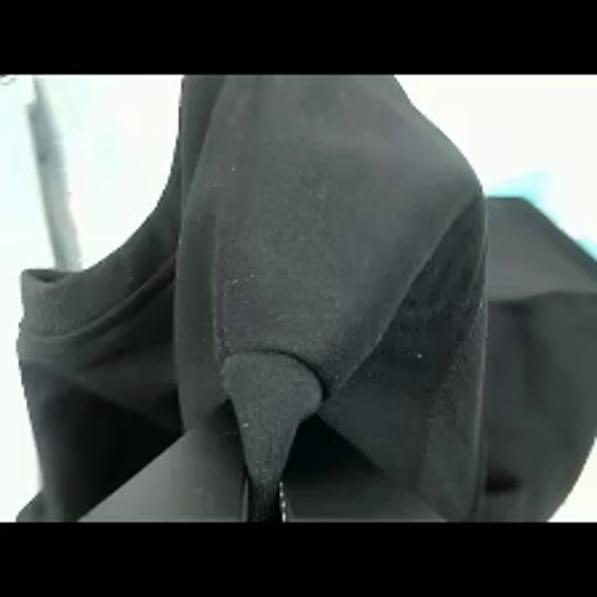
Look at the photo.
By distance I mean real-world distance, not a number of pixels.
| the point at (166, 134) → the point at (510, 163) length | 40.8 centimetres |
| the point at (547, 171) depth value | 58.3 centimetres |
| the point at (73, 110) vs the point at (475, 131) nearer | the point at (475, 131) |
